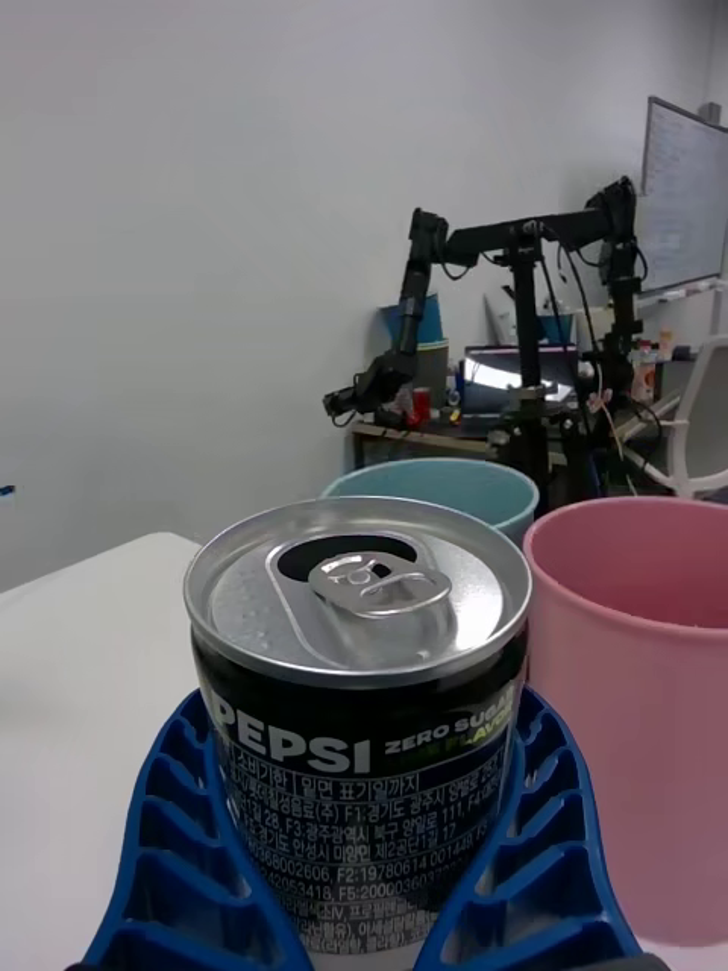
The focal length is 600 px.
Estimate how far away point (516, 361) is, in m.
1.91
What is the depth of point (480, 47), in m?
2.24
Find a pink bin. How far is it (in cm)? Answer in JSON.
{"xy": [630, 628], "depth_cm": 28.0}
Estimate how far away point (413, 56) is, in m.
1.99
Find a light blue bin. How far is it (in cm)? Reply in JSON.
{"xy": [507, 501], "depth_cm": 47.9}
